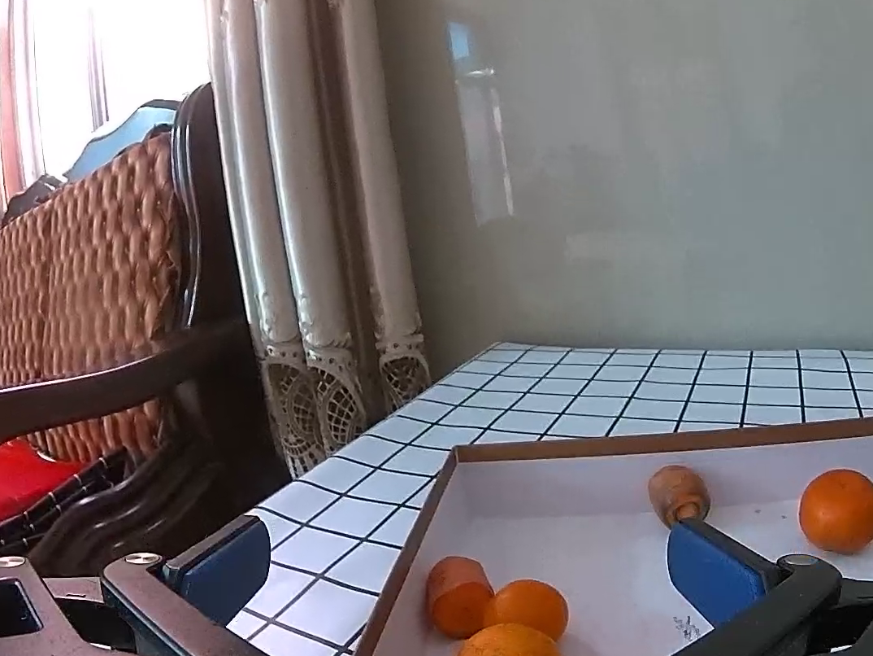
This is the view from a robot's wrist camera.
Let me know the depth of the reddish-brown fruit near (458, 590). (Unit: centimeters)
23.8
